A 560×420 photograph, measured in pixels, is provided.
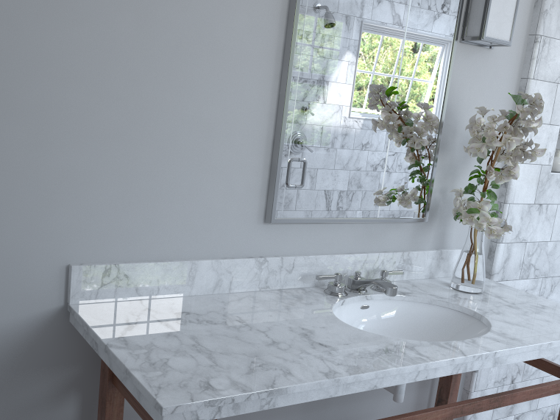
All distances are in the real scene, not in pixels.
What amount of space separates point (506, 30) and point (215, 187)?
1.22 meters

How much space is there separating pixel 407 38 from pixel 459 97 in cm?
36

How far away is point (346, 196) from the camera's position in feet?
7.18

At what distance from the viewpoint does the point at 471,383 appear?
109 inches

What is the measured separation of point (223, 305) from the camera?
188cm

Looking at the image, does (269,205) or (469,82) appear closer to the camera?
(269,205)

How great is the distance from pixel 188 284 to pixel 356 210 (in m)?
0.65

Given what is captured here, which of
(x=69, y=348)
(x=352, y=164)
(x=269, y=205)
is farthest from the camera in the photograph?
(x=352, y=164)

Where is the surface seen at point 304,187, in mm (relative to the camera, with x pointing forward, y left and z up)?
(2083, -76, 72)

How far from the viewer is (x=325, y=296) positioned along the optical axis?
2.10 meters

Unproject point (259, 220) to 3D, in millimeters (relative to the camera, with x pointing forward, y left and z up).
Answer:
(2044, 65, -33)

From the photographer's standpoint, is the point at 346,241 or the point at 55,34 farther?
the point at 346,241

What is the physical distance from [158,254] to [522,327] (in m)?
1.13

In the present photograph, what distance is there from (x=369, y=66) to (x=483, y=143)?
1.50 ft

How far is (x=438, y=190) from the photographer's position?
2.47 metres

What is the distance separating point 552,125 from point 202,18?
14.3 feet

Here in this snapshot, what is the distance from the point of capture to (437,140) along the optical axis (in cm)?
237

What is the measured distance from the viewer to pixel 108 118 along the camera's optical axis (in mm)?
1710

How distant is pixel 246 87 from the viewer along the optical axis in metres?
1.92

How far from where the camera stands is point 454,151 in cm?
247

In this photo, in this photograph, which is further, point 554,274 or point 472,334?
point 554,274

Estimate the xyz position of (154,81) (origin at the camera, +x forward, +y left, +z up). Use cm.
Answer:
(176, 34, 35)

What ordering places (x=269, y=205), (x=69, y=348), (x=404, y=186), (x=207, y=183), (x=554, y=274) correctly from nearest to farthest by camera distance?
(x=69, y=348)
(x=207, y=183)
(x=269, y=205)
(x=404, y=186)
(x=554, y=274)
